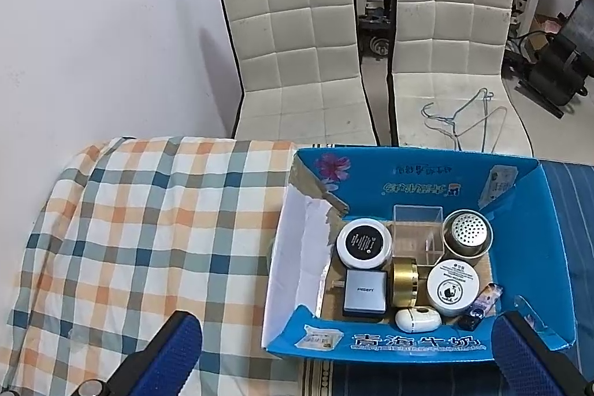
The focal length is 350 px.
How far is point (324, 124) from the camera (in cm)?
105.9
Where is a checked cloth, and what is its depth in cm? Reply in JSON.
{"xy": [140, 233], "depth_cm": 53.0}
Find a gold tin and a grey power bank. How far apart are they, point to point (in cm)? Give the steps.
Gold tin: at (404, 283), depth ~ 41.7 cm
Grey power bank: at (366, 292), depth ~ 44.0 cm
Gap in the image plane ~ 4.8 cm
Depth gap = 44.0 - 41.7 = 2.3 cm
Total distance = sqrt(gap in the image plane**2 + depth gap**2) = sqrt(4.8**2 + 2.3**2) = 5.3 cm
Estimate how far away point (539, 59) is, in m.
1.525
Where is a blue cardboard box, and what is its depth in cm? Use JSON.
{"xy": [545, 221], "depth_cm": 40.5}
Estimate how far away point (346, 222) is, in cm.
52.3
